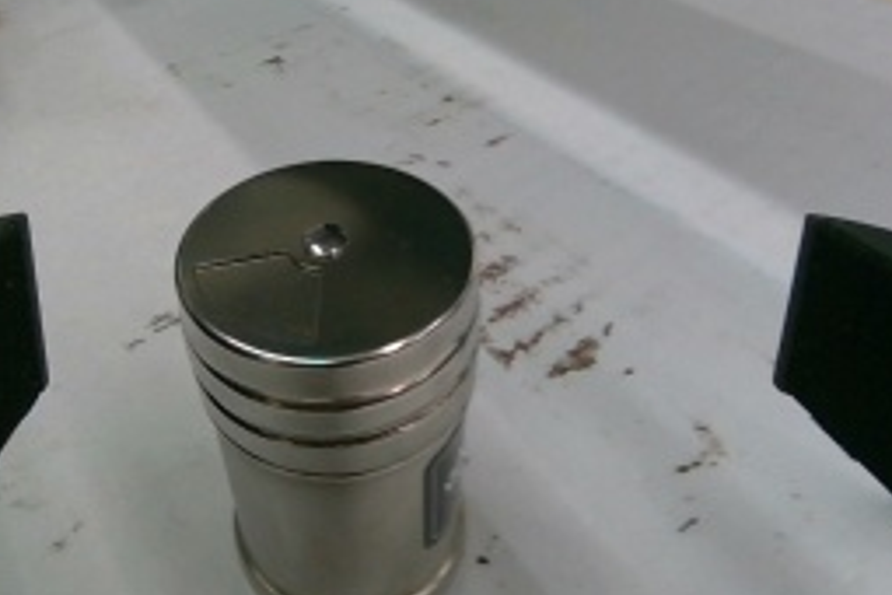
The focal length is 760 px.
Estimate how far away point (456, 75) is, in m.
0.298
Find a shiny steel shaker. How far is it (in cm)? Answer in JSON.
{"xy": [327, 285], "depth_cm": 9.6}
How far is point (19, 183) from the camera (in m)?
0.254
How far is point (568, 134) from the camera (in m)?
0.262
